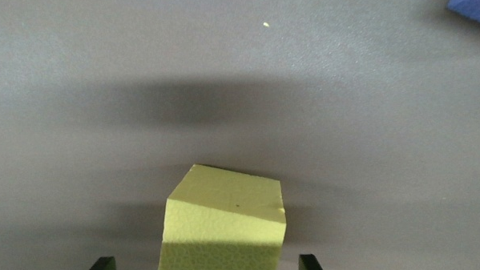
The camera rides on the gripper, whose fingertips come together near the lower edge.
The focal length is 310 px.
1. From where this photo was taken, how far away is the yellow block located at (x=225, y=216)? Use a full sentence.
Measured from the camera, the yellow block is 15 cm away.
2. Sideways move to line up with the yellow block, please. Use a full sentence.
The horizontal offset in the image from the tool tip to the yellow block is 1 cm right.
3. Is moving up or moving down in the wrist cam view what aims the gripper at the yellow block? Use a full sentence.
Per the wrist feed, pointing the jaws at the yellow block needs a move up.
